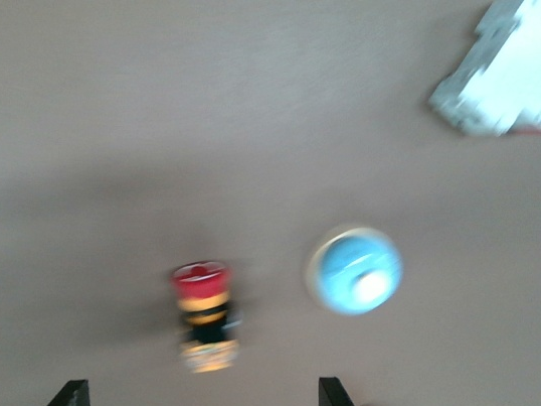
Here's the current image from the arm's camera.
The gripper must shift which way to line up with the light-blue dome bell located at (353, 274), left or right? right
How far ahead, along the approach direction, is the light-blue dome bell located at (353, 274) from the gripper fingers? roughly 4.2 in
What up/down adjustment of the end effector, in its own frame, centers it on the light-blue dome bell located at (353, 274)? up 1.0 in
